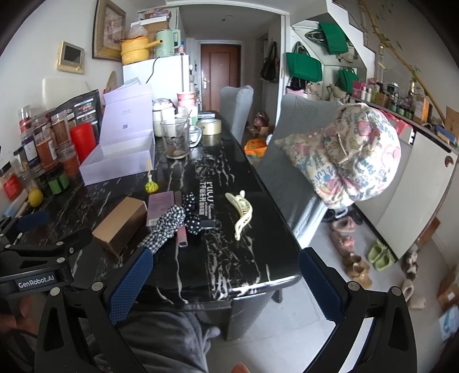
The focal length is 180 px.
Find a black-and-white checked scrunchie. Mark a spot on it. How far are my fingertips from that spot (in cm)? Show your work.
Where the fingertips would meet: pixel (227, 244), depth ~ 12.9 cm
Black-and-white checked scrunchie: pixel (169, 222), depth ~ 24.8 cm
Ahead = object depth - fingertip depth = 24.8 - 12.9 = 11.9 cm
Right of the fingertips ~ -8.3 cm
Down from the fingertips ~ 0.2 cm
Distance = sqrt(ahead**2 + right**2 + down**2) = sqrt(11.9**2 + (-8.3)**2 + 0.2**2) = 14.5 cm
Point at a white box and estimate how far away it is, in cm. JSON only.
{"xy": [123, 150], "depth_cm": 57.4}
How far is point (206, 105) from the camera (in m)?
3.720
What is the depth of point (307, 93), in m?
1.706
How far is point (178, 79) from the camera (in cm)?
105.8
